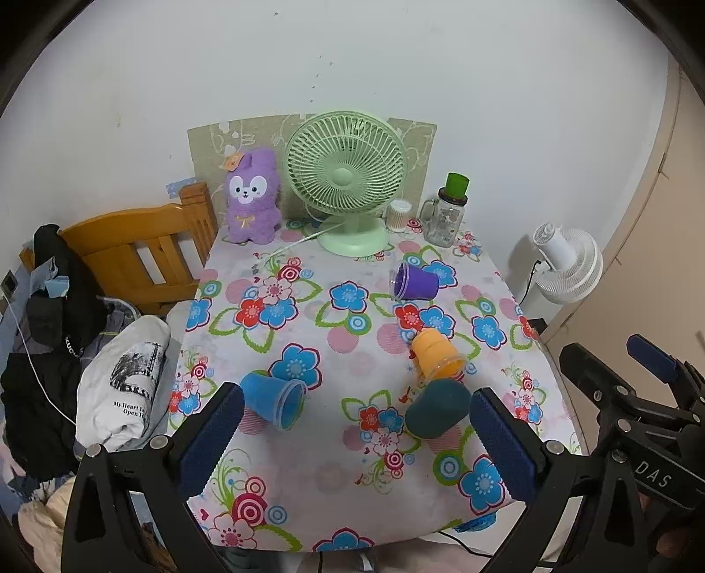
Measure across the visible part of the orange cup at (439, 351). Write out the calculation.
Actual size: about 6.3 cm
Opposite edges: (421, 370), (450, 341)
Size in the image = sqrt((450 - 421)^2 + (370 - 341)^2) = 41 px
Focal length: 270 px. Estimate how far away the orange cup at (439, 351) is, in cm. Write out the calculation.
Depth = focal length * actual size / size in the image = 270 * 6.3 / 41 = 41.5 cm
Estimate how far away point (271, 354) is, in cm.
43.5
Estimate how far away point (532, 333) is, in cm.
50.5
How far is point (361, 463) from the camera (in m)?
0.33
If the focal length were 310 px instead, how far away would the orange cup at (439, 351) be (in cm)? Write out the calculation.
Depth = focal length * actual size / size in the image = 310 * 6.3 / 41 = 47.6 cm
